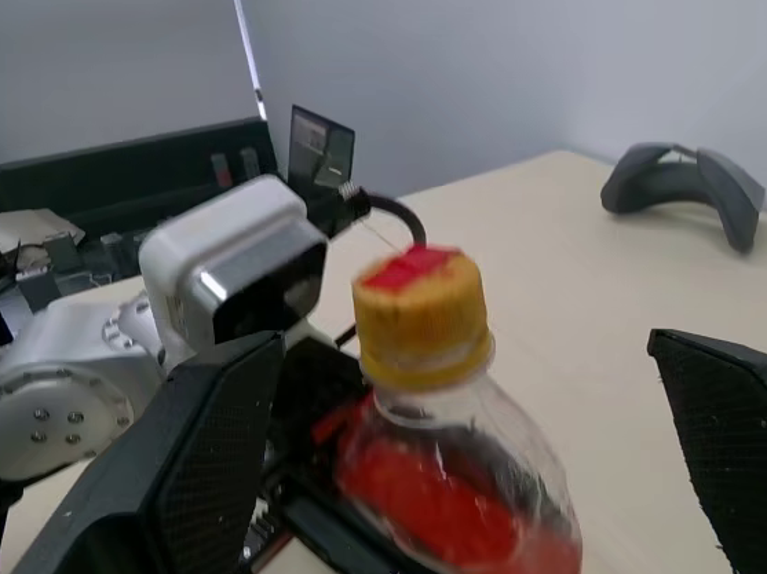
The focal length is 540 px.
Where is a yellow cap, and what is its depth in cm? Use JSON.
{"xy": [417, 302], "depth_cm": 11.4}
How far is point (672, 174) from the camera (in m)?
0.57
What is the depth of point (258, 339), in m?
0.09
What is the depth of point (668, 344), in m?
0.10
